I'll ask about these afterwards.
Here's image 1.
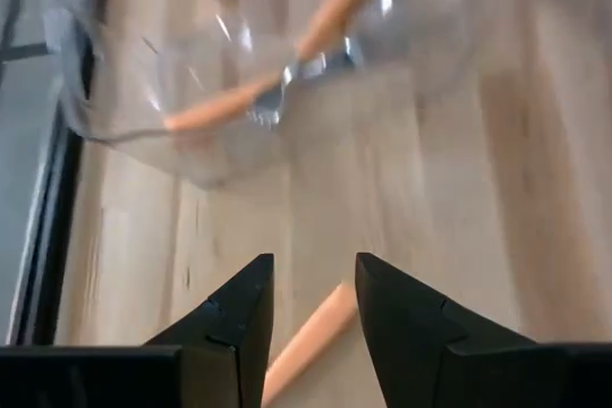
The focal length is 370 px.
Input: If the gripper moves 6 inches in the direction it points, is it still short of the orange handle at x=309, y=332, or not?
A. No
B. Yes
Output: A
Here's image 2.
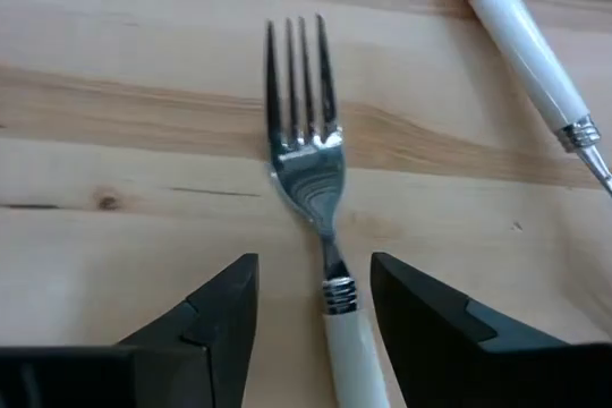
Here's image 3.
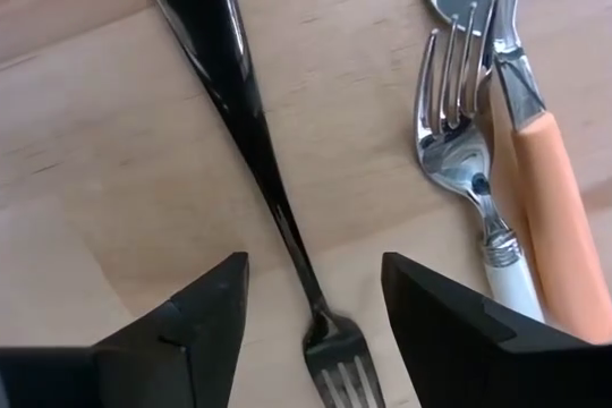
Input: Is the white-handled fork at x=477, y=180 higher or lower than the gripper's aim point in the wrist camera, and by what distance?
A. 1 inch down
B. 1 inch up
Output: B
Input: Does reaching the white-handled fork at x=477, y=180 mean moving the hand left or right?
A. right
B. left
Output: A
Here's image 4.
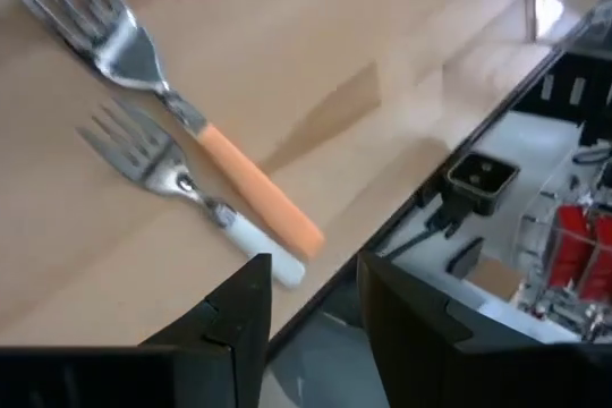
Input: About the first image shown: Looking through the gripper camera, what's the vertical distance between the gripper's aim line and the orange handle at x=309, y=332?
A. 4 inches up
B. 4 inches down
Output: B
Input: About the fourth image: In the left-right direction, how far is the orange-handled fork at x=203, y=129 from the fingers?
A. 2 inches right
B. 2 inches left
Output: B
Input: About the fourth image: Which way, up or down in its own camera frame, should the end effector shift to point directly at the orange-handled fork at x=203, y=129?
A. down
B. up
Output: B
